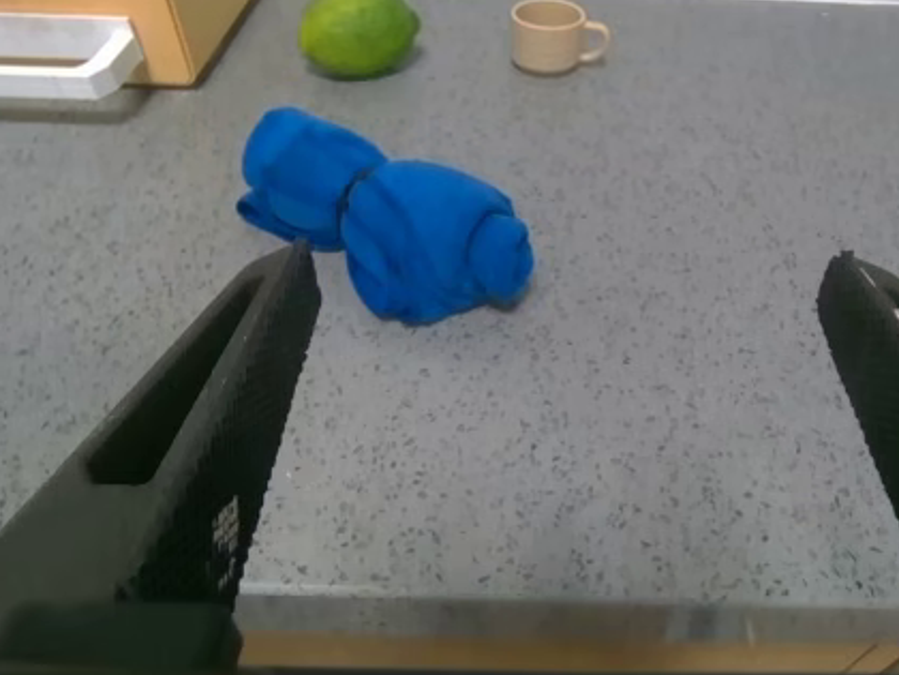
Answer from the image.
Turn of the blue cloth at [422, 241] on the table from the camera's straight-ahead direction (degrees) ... 50
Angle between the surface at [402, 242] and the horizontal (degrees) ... 53
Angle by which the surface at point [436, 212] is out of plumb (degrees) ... 68
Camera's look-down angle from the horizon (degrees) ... 48
